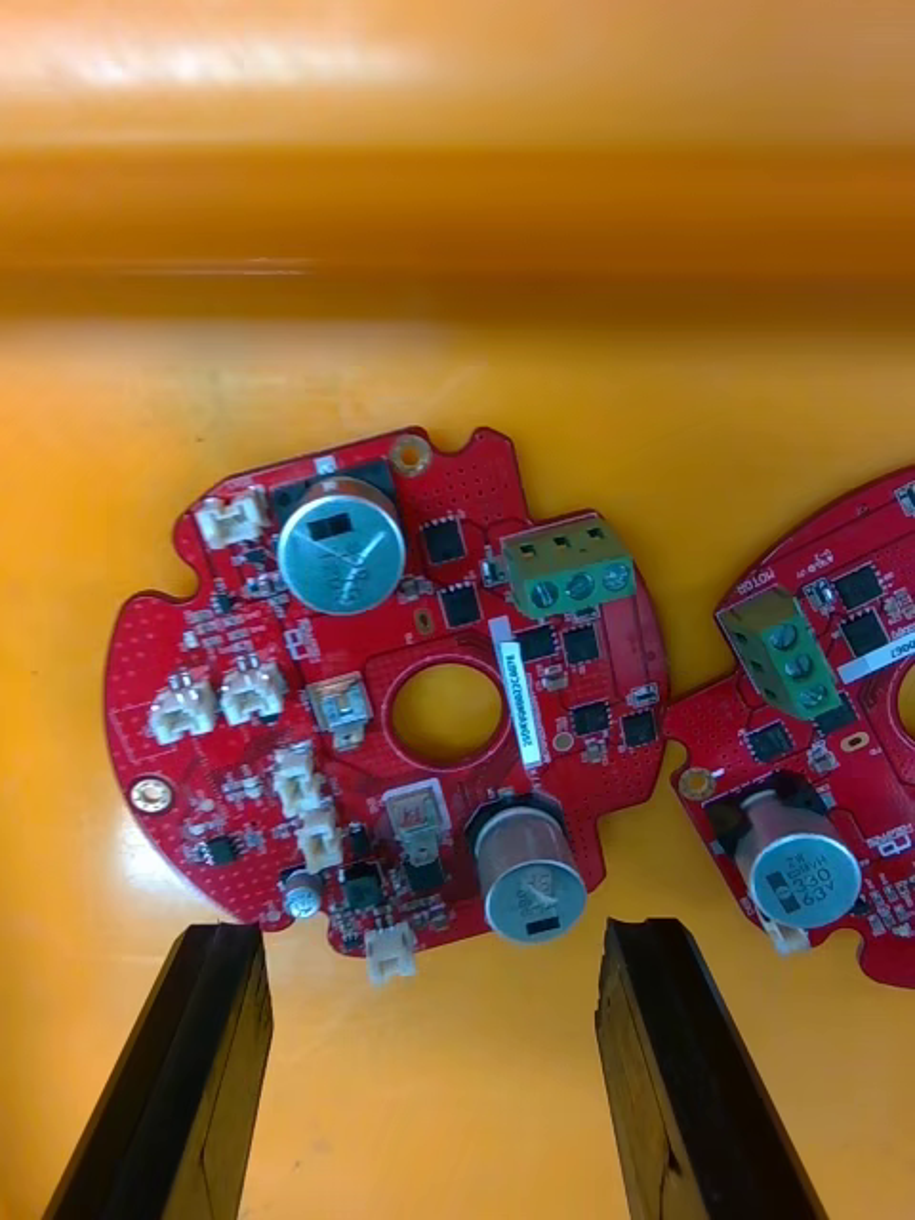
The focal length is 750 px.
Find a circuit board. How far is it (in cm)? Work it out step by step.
Position in the image: (262, 734)
Endpoints: (132, 808), (639, 581)
Size in the image = sqrt((639 - 132)**2 + (808 - 581)**2) = 555 px
Real size ~ 8.8 cm
Depth = focal length * real size / size in the image = 750 * 8.8 / 555 = 11.9 cm
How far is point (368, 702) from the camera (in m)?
0.119
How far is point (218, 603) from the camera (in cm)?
11.1
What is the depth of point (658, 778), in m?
0.131
